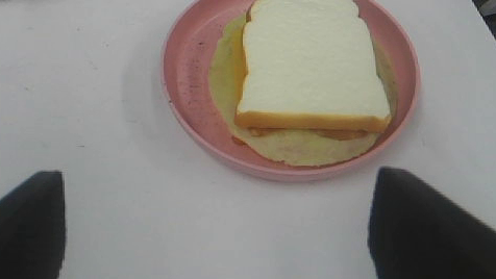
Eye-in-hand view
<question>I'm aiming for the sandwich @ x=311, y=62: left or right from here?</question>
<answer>right</answer>
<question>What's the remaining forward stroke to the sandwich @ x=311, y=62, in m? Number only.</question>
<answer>0.268</answer>
